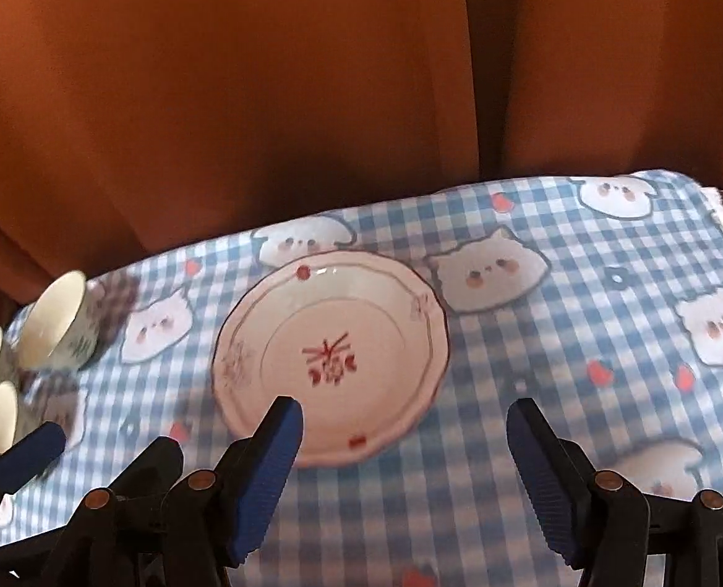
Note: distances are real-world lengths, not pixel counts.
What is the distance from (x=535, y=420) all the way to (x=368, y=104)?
0.958 ft

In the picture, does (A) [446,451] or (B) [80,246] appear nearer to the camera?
(A) [446,451]

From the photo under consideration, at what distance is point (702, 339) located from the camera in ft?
0.733

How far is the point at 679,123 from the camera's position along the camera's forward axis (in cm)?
29.5

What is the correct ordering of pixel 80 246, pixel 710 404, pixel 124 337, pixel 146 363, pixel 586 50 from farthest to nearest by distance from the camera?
1. pixel 80 246
2. pixel 124 337
3. pixel 146 363
4. pixel 586 50
5. pixel 710 404

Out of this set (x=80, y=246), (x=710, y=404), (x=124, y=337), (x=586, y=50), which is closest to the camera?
(x=710, y=404)

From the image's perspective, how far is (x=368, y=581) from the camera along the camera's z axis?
187 mm

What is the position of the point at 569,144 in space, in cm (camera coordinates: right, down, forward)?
(21.4, -16.1, 33.5)

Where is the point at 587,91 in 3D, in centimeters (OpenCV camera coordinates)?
(21.3, -20.2, 28.5)

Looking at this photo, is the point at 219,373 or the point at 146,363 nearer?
the point at 219,373

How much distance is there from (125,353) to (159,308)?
63 millimetres

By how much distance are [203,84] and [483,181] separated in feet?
0.958

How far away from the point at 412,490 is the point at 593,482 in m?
0.177

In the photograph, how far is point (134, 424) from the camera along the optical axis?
292mm

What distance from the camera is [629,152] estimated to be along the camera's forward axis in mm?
339

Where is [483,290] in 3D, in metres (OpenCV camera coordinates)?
(0.101, -0.003, 0.304)

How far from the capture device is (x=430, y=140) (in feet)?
1.088

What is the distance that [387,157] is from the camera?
349mm

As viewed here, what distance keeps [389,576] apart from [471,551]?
0.175 feet

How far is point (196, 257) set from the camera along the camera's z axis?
15.85 inches

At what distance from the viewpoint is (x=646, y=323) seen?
0.249m

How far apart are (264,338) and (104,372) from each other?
0.684ft

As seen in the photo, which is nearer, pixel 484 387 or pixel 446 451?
pixel 446 451
